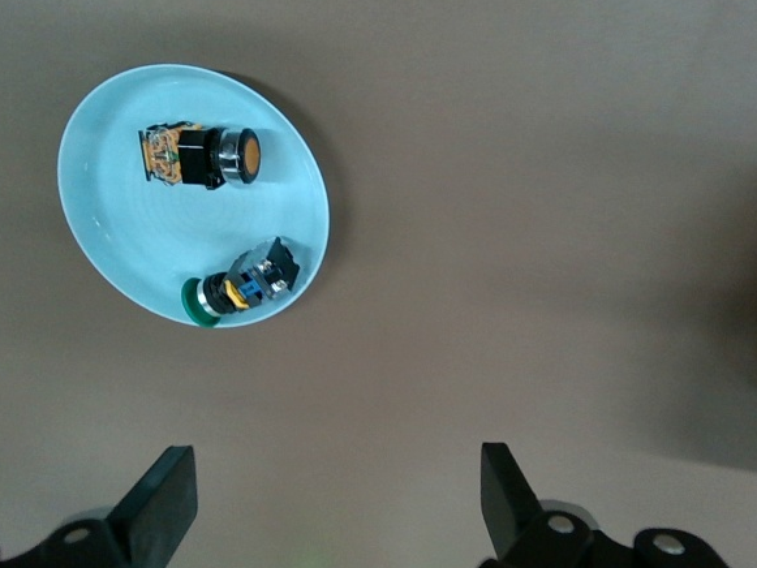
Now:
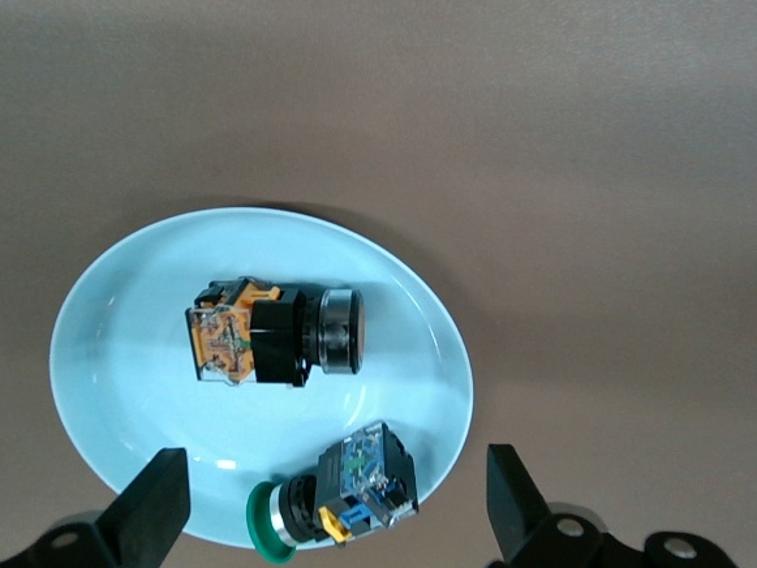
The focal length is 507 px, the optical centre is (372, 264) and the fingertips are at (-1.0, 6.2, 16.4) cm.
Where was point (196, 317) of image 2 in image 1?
[145, 136]
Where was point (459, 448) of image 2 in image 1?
[321, 252]
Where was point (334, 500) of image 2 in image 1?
[234, 276]
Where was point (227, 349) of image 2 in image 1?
[165, 160]
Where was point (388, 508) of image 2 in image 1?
[269, 283]
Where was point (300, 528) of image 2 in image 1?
[217, 301]
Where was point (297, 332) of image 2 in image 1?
[207, 148]
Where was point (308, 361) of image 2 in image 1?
[215, 171]
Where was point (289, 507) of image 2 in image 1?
[209, 287]
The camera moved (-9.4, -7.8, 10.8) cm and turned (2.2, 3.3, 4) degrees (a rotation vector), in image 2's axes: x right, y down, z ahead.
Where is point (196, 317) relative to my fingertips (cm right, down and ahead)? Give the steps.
Same point in image 1: (145, 136)
Lens distortion: small
Corrected for the turn = (145, 136) rotated by (-2.2, -3.3, -4) degrees = (103, 171)
Parallax in y = 171 − 317 = -146 px
Pixels from centre = 171 − 264 = -93 px
Depth = (focal length × move down − pixels from centre × move ahead) / parallax = (507 × (-7.8) − (-93) × 10.8) / (-146) = (-3954.6 − (-1004.4)) / (-146) = -2950.2 / (-146) = 20.2 cm
Right of the camera = (x − centre x) × depth / focal length = (196 − 372) × 20.2 / 507 = -7.0 cm
Down from the camera = (y − centre y) × depth / focal length = (317 − 264) × 20.2 / 507 = 2.1 cm
Offset = (right, down, depth) − fingertips = (-7.0, 2.1, 20.2) − (-1.0, 6.2, 16.4) = (-6.0, -4.1, 3.8) cm
If I closed now, would that point be between the fingertips? no
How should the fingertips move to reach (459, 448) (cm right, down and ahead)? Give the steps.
Same point in image 1: (321, 252)
Lens distortion: small
Corrected for the turn = (321, 252) rotated by (-2.2, -3.3, -4) degrees = (291, 276)
Parallax in y = 276 − 448 = -172 px
Pixels from centre = 276 − 264 = 12 px
Depth = (focal length × move down − pixels from centre × move ahead) / parallax = (507 × (-7.8) − 12 × 10.8) / (-172) = (-3954.6 − 129.6) / (-172) = -4084.2 / (-172) = 23.7 cm
Right of the camera = (x − centre x) × depth / focal length = (459 − 372) × 23.7 / 507 = 4.1 cm
Down from the camera = (y − centre y) × depth / focal length = (448 − 264) × 23.7 / 507 = 8.6 cm
Offset = (right, down, depth) − fingertips = (4.1, 8.6, 23.7) − (-1.0, 6.2, 16.4) = (5.1, 2.4, 7.3) cm
If I closed now, would that point be between the fingertips? no
